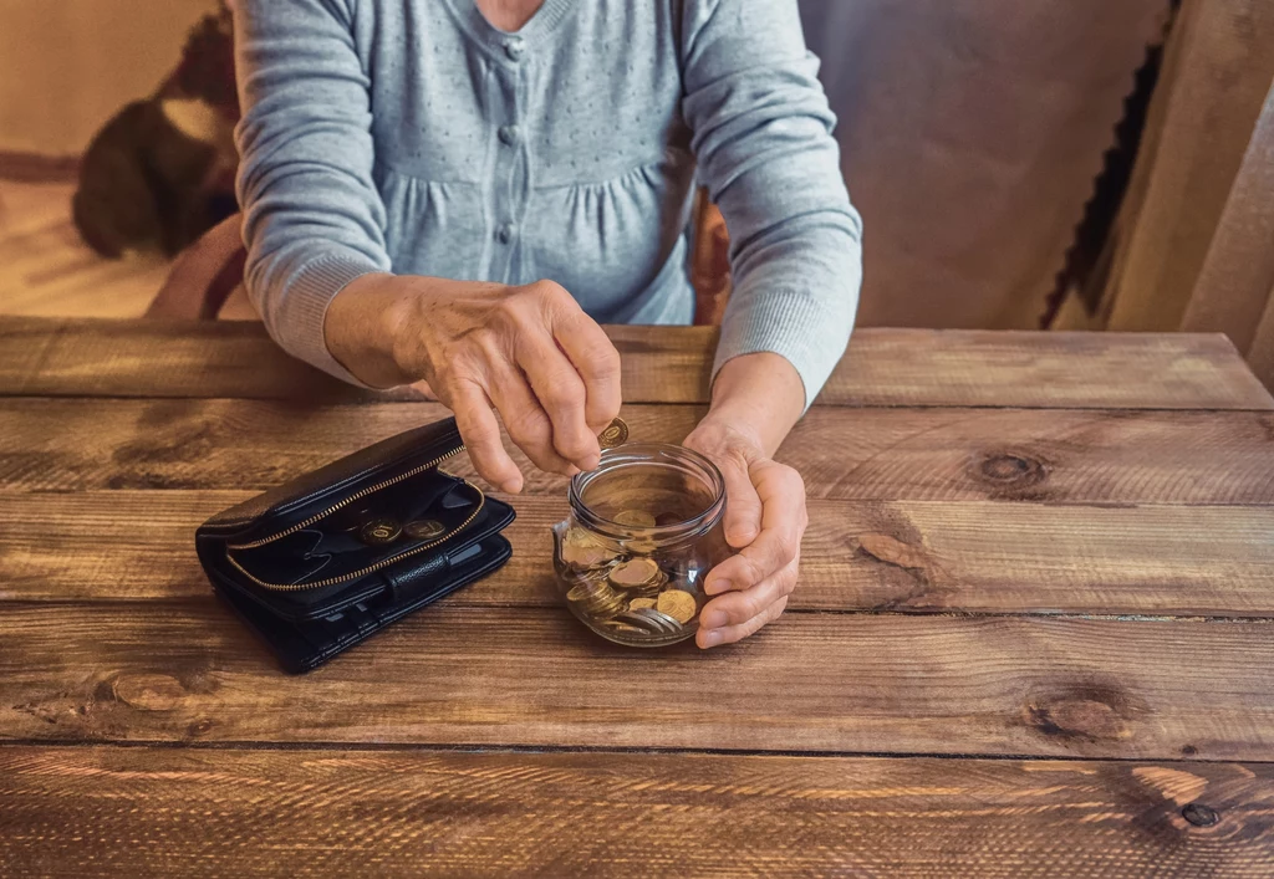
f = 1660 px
[INFO] the black leather wallet at x=353, y=547 to the glass jar at x=642, y=543 straight line: 158 mm
[INFO] the spot at pixel x=836, y=695 to the spot at pixel x=215, y=645 straight line: 333 mm
[INFO] the spot at pixel x=414, y=691 to the spot at pixel x=966, y=540 straight line: 343 mm
